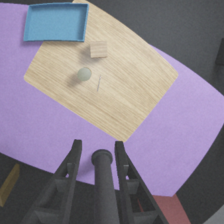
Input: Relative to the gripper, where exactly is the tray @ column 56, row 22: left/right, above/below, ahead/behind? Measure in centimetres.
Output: left by 14.5 centimetres, then up by 23.7 centimetres, then forward by 34.6 centimetres
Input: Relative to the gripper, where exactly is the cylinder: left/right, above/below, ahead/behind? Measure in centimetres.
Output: left by 4.7 centimetres, then up by 5.2 centimetres, then forward by 29.8 centimetres
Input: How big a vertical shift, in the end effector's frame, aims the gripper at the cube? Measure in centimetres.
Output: up by 12.8 centimetres
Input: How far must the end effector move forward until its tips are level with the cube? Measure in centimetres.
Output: 30.5 centimetres
